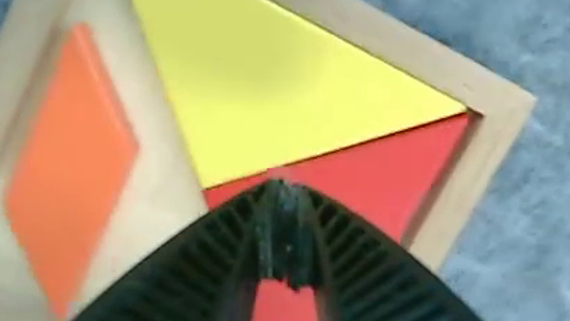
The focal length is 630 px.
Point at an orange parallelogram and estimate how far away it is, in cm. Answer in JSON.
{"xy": [72, 164], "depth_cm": 16.7}
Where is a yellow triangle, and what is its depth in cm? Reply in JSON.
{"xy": [257, 72], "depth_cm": 16.3}
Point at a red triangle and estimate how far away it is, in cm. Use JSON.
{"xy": [383, 178], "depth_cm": 17.0}
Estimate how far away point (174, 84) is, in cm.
16.3
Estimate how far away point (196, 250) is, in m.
0.10
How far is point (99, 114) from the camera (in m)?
0.17
